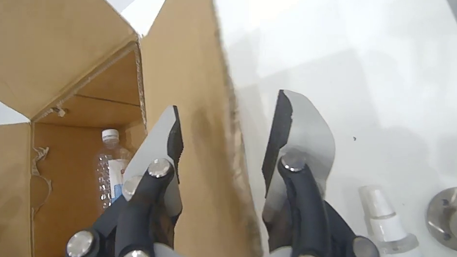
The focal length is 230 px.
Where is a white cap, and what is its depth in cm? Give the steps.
Position in the image: (386, 226)
Opposite edges: (365, 186), (394, 240)
Apparent size = sqrt((394 - 365)^2 + (240 - 186)^2) = 61 px
Real size ≈ 5.4 cm
Distance = focal length * real size / apparent size = 230 * 5.4 / 61 = 20.4 cm
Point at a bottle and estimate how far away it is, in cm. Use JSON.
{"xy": [114, 158], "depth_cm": 44.4}
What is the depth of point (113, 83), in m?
0.299
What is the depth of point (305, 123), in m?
0.086
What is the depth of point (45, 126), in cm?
38.5
